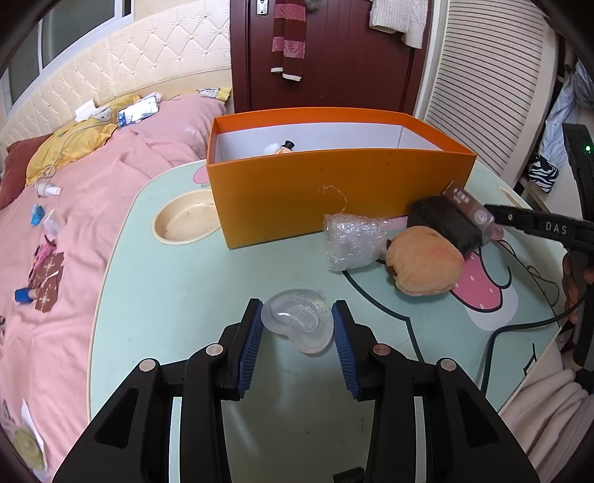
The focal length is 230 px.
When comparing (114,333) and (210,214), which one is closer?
(114,333)

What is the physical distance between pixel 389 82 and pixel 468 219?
921 millimetres

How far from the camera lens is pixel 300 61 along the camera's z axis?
1.952 ft

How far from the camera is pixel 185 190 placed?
8.75 inches

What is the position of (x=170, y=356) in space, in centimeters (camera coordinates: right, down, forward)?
(-7.2, 6.2, 10.7)

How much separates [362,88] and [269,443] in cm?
105.6

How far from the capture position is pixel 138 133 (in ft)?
1.518

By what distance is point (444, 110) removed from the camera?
0.655 meters

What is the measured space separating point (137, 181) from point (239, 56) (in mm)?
663

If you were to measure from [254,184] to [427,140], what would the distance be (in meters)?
0.224

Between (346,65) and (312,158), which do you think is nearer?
(312,158)

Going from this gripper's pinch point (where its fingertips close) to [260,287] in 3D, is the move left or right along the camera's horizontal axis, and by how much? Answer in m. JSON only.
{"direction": "left", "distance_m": 0.021}

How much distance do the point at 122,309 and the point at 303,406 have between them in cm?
13.4

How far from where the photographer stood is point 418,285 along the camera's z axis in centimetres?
11.5

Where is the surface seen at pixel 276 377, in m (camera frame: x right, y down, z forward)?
(-0.010, 0.066, 0.104)

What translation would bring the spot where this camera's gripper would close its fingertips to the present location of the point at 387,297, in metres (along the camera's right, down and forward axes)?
(0.059, -0.004, 0.005)

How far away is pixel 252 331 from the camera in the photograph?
0.090 meters

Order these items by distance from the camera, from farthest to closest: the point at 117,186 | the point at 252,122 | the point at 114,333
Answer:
1. the point at 117,186
2. the point at 252,122
3. the point at 114,333

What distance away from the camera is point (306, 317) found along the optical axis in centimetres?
12.1

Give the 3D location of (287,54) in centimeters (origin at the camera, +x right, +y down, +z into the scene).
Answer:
(-2.5, -65.8, 56.9)

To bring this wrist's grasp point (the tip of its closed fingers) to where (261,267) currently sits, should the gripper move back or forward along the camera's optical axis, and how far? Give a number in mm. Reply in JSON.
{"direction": "forward", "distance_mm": 22}

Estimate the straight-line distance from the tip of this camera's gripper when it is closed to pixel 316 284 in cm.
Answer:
2.2

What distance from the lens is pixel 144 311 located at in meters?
0.125

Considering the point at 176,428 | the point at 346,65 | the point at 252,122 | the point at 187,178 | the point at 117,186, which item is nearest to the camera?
the point at 176,428

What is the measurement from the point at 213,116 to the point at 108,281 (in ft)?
1.957

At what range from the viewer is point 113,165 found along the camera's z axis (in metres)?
0.349

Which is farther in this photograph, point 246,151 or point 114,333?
point 246,151
